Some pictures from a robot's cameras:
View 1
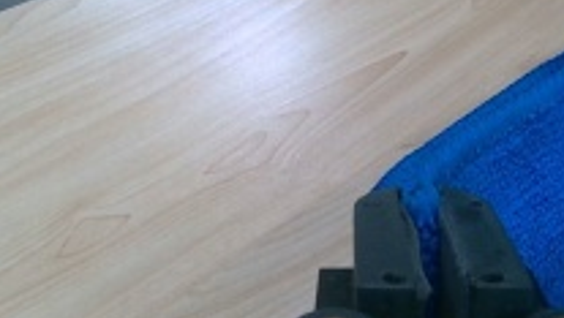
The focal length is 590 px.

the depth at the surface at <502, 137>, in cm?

approx. 10.7 cm

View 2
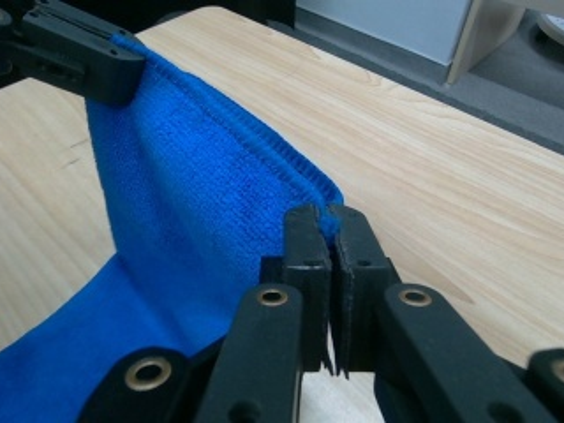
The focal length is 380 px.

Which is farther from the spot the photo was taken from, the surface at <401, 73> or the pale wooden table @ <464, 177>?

the surface at <401, 73>

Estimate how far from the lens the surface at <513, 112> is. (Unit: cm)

approx. 130.0 cm

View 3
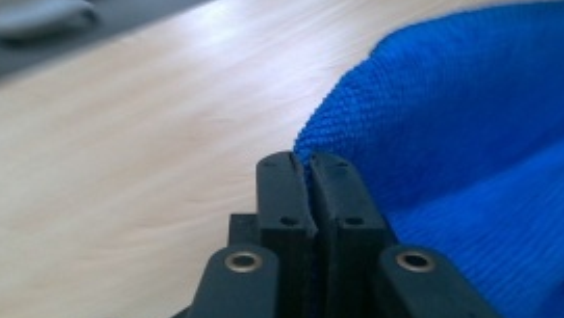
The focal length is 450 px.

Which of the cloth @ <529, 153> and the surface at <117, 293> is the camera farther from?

the surface at <117, 293>

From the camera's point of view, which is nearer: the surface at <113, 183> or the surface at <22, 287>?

the surface at <22, 287>

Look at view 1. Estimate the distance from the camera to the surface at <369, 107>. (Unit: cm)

approx. 29.7 cm

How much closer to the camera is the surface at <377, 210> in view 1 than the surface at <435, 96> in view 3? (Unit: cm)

5.1 cm

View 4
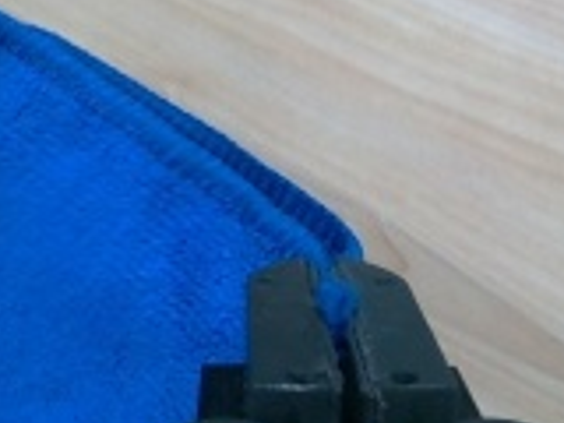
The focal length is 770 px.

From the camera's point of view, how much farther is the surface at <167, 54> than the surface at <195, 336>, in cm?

approx. 19.3 cm

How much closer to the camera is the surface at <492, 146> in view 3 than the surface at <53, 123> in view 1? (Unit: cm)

13.6 cm

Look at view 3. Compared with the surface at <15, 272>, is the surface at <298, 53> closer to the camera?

no

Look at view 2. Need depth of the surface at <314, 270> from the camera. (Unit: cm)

approx. 7.5 cm

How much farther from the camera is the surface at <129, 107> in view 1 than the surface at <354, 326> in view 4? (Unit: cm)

22.1 cm

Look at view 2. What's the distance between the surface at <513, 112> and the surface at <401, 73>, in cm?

approx. 42.9 cm

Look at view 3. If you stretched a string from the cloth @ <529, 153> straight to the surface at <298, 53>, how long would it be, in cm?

approx. 22.4 cm

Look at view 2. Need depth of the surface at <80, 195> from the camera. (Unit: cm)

approx. 31.5 cm

